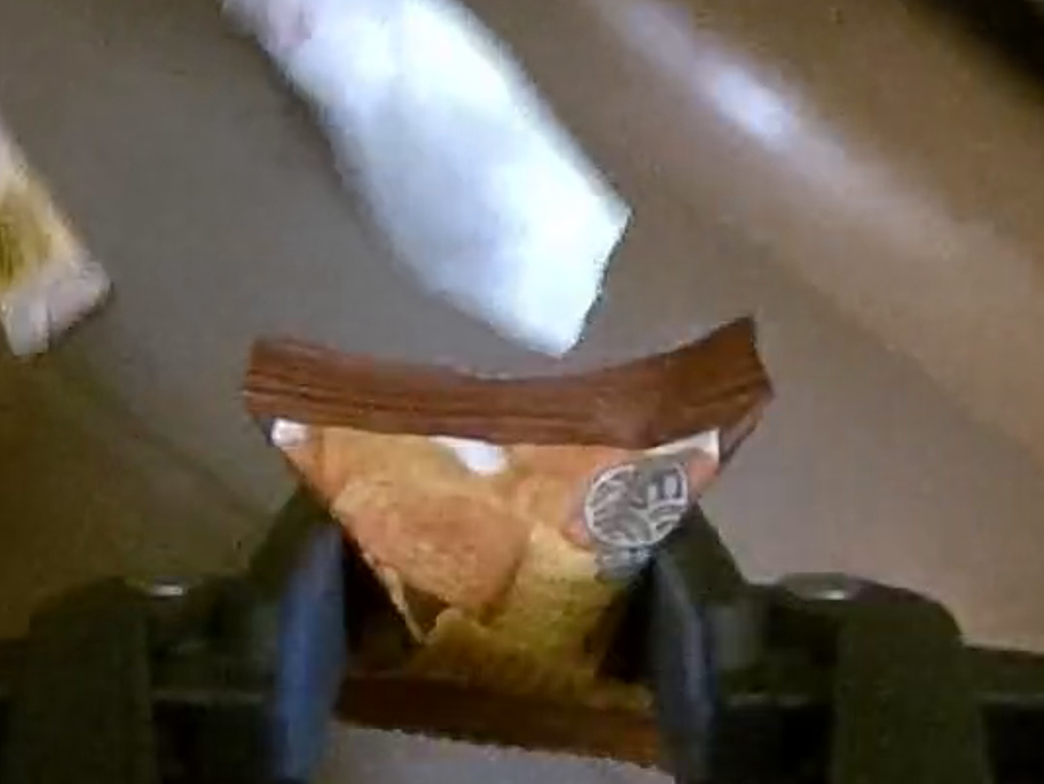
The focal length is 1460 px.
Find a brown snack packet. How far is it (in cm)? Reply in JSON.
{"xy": [504, 506], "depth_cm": 13.1}
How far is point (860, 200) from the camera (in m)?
0.421
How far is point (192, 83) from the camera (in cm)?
39.5
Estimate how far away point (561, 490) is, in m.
0.131
